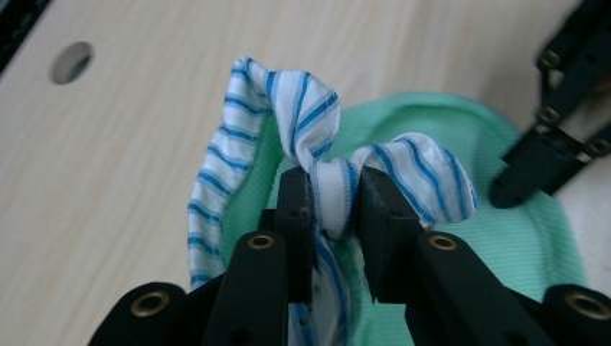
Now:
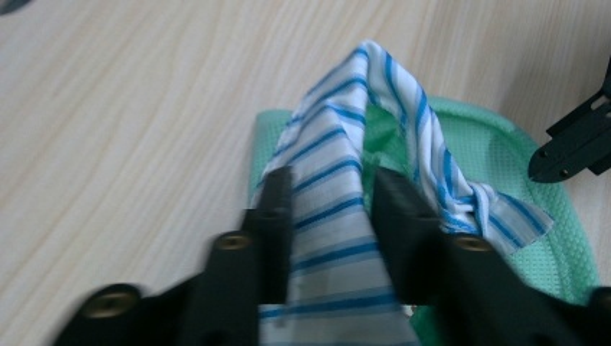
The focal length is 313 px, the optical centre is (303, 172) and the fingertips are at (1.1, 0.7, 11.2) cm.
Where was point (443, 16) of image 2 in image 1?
[420, 14]
